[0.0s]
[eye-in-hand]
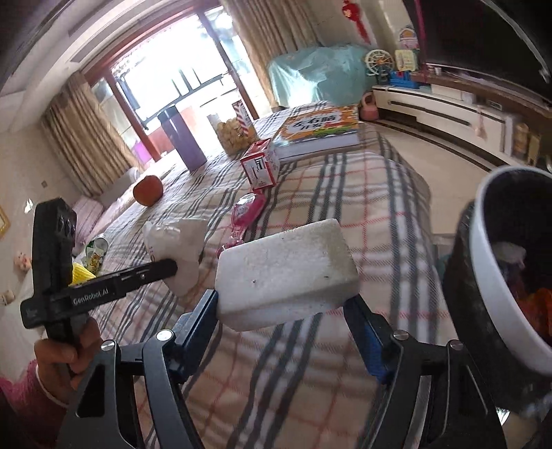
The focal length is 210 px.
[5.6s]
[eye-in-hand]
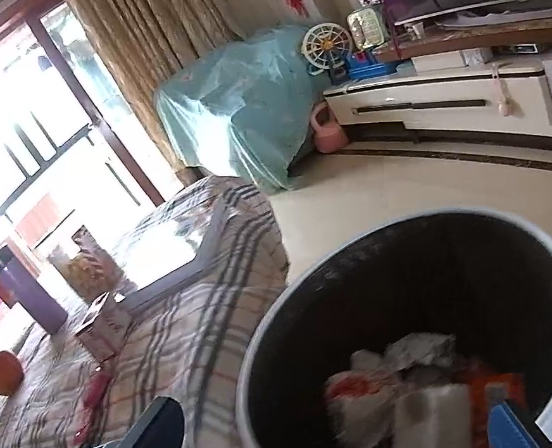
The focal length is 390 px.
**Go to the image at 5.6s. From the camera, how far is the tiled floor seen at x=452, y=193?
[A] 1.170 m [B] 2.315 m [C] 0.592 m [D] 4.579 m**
[A]

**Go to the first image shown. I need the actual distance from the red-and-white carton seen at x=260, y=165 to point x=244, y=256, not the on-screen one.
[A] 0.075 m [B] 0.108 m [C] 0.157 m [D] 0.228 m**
[C]

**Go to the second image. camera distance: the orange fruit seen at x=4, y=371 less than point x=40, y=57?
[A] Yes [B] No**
[A]

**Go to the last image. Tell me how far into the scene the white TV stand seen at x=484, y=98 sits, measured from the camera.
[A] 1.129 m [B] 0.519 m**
[A]

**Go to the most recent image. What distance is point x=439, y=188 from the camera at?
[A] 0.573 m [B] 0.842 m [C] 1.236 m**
[C]

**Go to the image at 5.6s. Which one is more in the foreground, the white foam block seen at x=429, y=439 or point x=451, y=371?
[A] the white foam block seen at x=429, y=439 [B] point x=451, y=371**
[A]

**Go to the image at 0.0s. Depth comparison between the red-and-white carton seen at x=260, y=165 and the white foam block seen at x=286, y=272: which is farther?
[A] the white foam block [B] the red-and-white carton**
[B]

